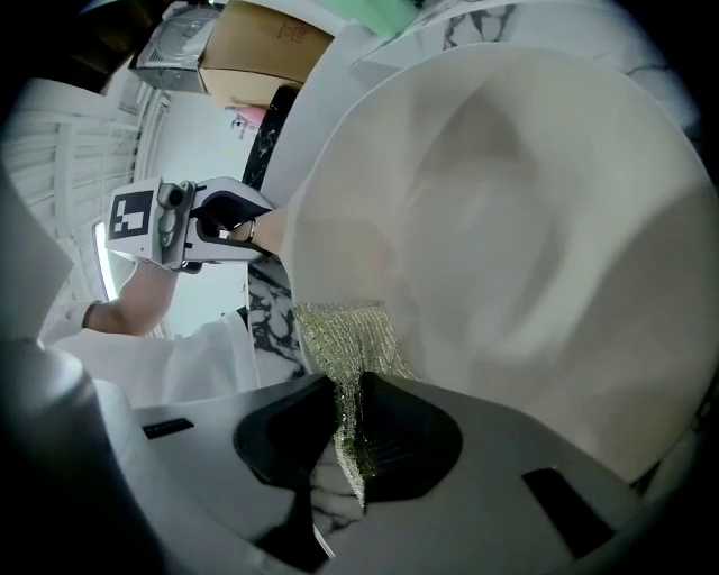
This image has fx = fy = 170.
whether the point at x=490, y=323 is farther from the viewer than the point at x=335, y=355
Yes.
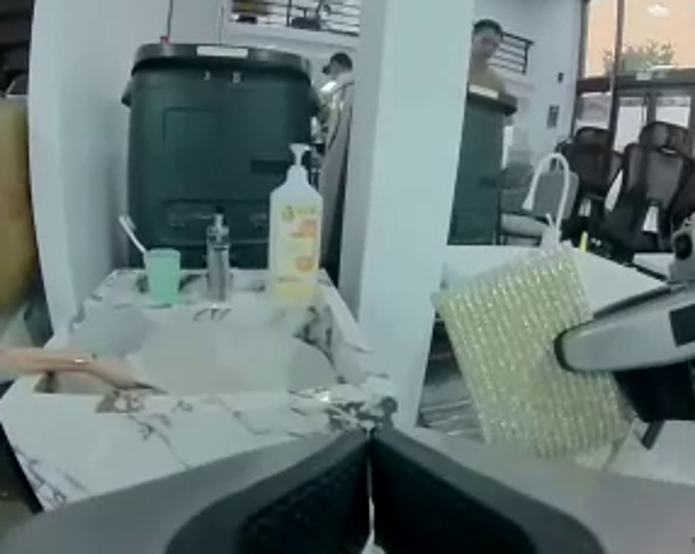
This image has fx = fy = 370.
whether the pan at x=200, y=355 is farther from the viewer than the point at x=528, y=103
No.
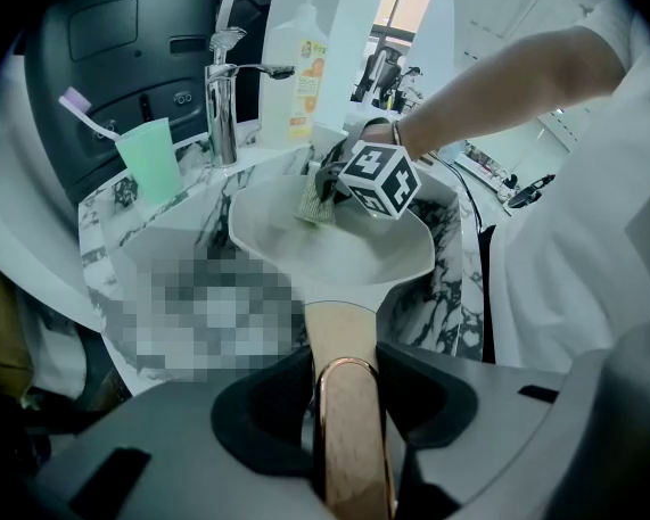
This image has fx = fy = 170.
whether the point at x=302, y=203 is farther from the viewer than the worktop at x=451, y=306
Yes.
